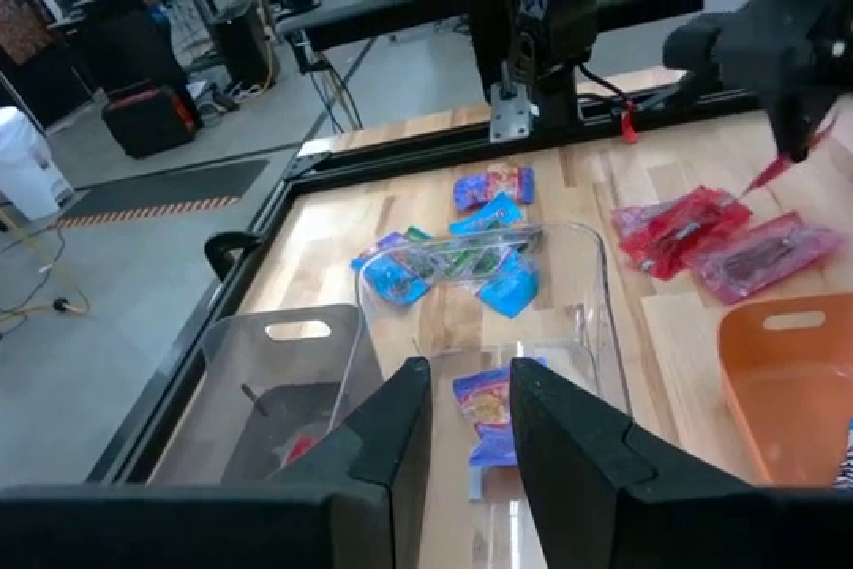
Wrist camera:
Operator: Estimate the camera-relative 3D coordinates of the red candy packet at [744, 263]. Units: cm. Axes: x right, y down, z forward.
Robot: [25.8, -2.1, 40.9]
